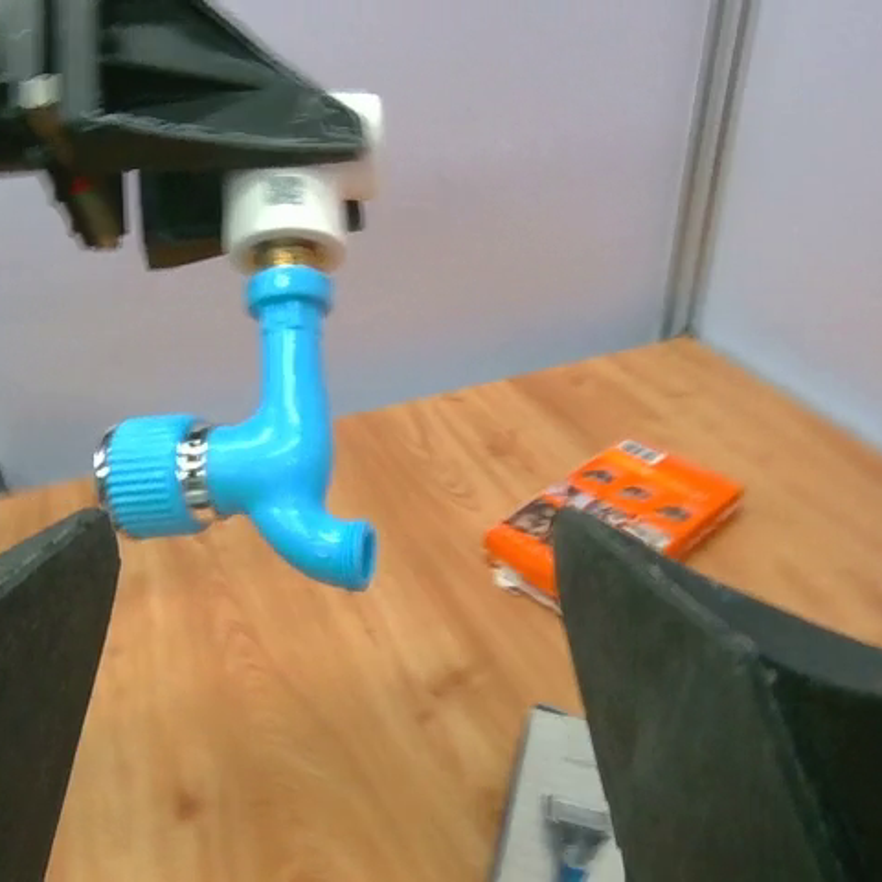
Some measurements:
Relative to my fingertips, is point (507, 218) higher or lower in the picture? higher
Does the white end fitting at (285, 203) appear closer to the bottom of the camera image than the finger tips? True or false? false
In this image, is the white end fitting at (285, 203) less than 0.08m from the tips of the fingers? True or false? false
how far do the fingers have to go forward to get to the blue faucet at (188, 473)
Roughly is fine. 2in
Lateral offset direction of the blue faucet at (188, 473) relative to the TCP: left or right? left
